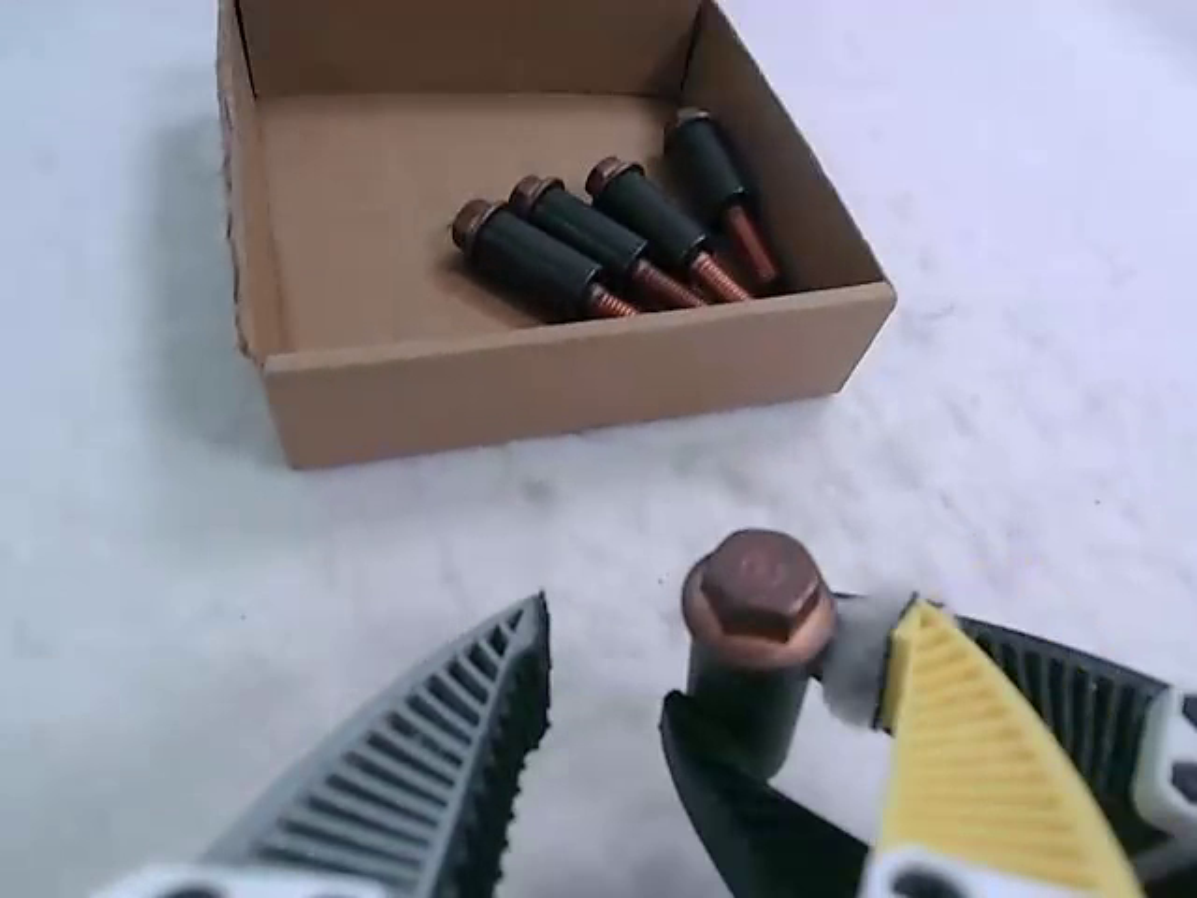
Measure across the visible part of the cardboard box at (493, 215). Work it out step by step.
Physical span ≈ 15.7 cm
Endpoints: (230, 236), (832, 190)
Span in pixels = sqrt((832 - 230)^2 + (236 - 190)^2) = 604 px
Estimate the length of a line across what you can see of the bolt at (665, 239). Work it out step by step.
Physical span ≈ 1.5 cm
Endpoints: (654, 253), (687, 215)
Span in pixels = sqrt((687 - 654)^2 + (253 - 215)^2) = 50 px
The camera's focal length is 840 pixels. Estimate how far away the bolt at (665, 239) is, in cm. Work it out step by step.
Depth = focal length * physical span / span in pixels = 840 * 1.5 / 50 = 25.2 cm
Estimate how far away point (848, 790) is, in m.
0.181
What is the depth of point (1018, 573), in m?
0.220
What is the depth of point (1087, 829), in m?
0.080
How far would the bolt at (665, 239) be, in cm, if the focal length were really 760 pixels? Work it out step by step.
Depth = focal length * physical span / span in pixels = 760 * 1.5 / 50 = 22.8 cm
